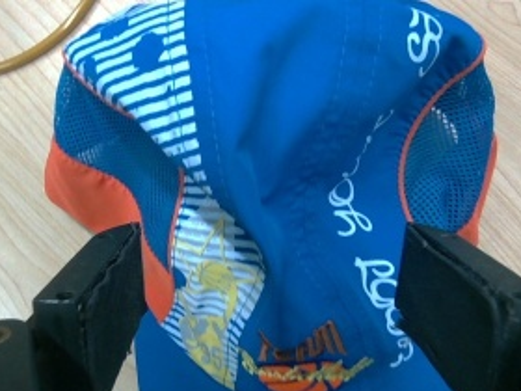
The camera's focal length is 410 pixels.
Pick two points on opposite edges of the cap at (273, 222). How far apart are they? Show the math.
True size ≈ 17.1 cm
Edge pixels: (82, 222), (477, 222)
Size in the image = 477 - 82 = 395 px
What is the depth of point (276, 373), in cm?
14.1
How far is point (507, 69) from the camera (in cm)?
21.2
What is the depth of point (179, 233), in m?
0.131
